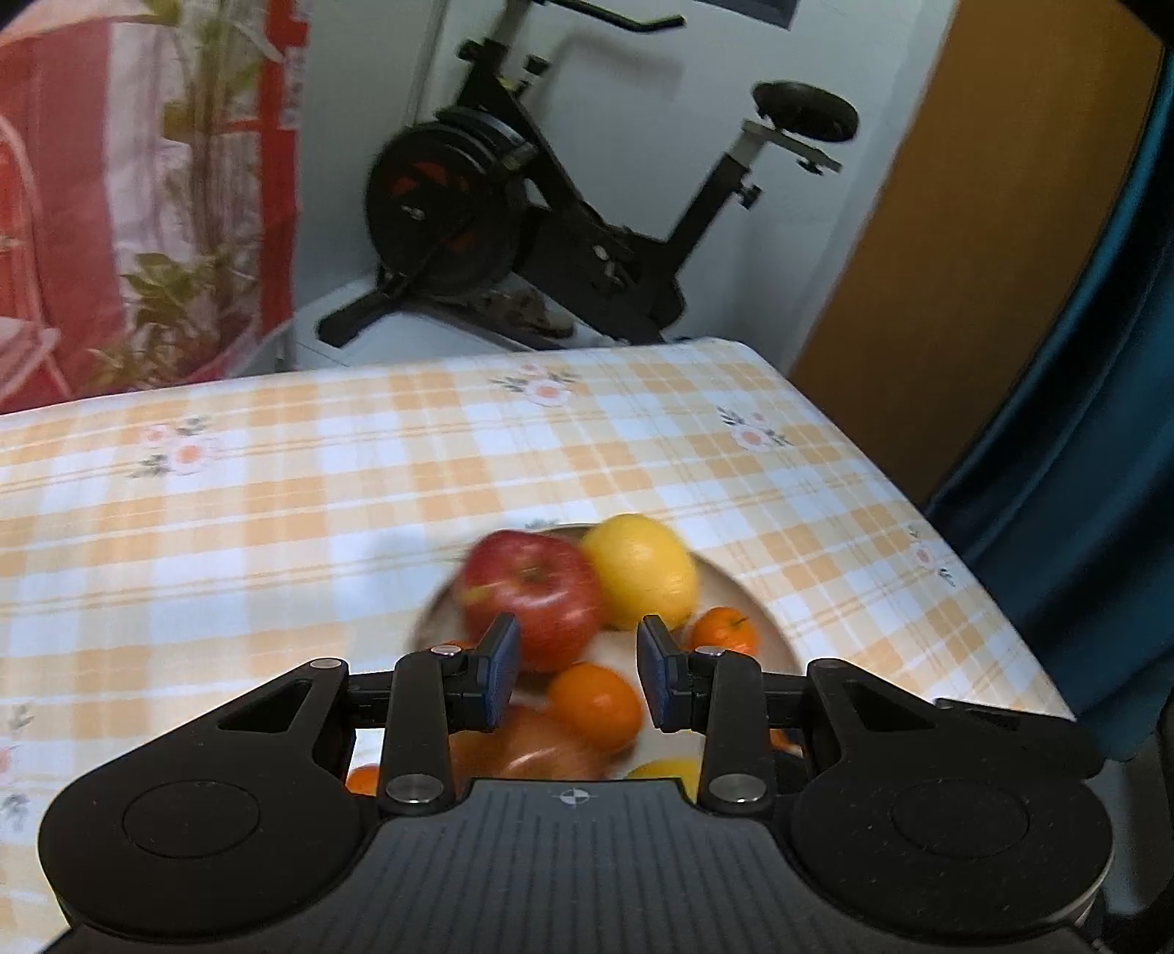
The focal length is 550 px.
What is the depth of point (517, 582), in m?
0.219
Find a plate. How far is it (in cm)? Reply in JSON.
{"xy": [764, 624], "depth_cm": 27.5}
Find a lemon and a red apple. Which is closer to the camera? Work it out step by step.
Lemon: at (643, 569), depth: about 25.0 cm
Red apple: at (536, 588), depth: about 21.9 cm
Compare the depths: 21.9 < 25.0
Closer to the camera: red apple
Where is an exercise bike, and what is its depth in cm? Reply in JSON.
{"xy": [514, 221], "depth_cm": 109.1}
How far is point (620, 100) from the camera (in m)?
1.069
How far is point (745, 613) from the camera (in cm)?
28.2
